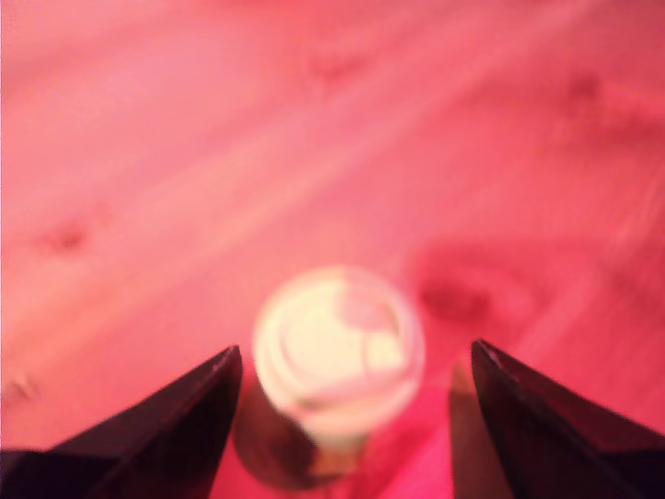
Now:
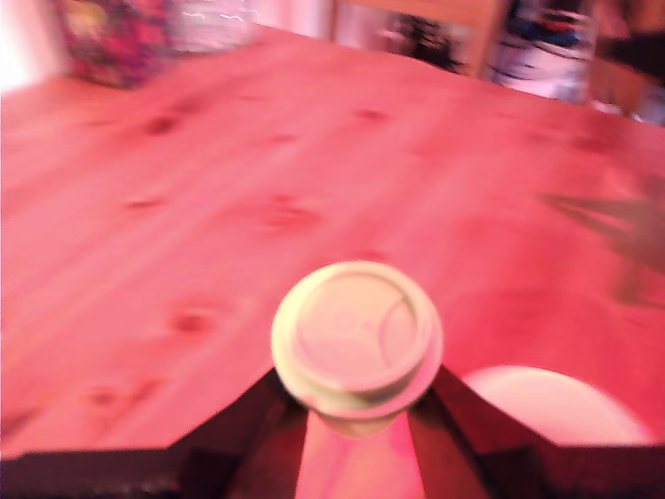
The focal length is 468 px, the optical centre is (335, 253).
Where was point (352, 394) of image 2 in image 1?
moved
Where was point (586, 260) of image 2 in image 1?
out of view
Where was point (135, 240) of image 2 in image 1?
[330, 118]
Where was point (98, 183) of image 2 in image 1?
[260, 18]
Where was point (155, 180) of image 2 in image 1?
[353, 24]
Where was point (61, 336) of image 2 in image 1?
[203, 281]
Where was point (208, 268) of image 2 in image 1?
[474, 189]
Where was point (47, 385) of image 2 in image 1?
hidden
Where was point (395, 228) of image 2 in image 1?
out of view
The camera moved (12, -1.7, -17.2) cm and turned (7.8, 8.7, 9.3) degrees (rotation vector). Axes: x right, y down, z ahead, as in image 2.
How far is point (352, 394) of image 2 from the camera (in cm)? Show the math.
In image 1: it moved, so can't triangulate
Estimated depth ~ 8.4 cm
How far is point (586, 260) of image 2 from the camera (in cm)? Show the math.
In image 1: out of view, so can't triangulate
Estimated depth ~ 37.1 cm
